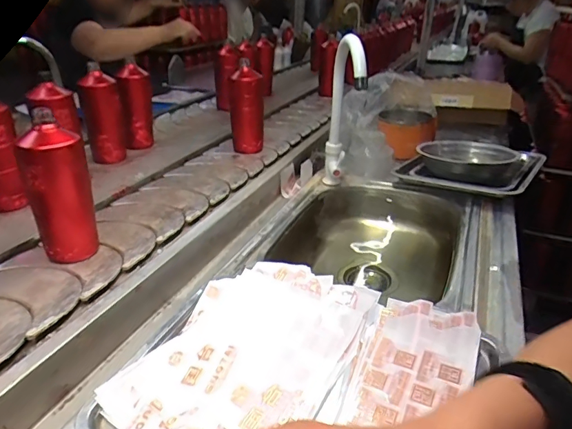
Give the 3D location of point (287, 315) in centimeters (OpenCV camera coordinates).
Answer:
(0.1, 13.1, 56.4)

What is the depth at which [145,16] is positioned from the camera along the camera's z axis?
7.877 ft

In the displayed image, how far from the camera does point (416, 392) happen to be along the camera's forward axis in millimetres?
455

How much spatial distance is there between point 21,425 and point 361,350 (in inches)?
14.61

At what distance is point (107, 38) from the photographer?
1638 millimetres

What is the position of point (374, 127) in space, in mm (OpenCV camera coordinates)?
(235, -232, 1156)

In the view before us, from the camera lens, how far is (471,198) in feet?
2.95

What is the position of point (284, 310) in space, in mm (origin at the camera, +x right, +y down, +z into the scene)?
(-2, 126, 572)

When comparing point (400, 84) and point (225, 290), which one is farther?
point (400, 84)

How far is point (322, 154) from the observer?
1063 millimetres

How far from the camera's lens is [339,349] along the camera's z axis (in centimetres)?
52.1

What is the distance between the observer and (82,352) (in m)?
0.50

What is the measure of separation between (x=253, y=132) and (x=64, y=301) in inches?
25.19

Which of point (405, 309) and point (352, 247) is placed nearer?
point (405, 309)

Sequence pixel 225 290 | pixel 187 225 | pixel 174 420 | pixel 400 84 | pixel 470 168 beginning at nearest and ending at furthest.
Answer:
pixel 174 420 → pixel 225 290 → pixel 187 225 → pixel 470 168 → pixel 400 84

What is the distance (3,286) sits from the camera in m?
0.60

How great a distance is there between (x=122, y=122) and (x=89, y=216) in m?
0.46

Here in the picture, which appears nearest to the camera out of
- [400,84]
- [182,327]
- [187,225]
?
[182,327]

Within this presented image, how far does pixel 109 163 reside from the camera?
1.02m

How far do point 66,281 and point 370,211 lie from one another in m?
0.66

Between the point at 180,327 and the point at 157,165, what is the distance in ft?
1.70

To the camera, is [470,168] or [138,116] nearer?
[470,168]

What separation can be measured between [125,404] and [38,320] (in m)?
0.17
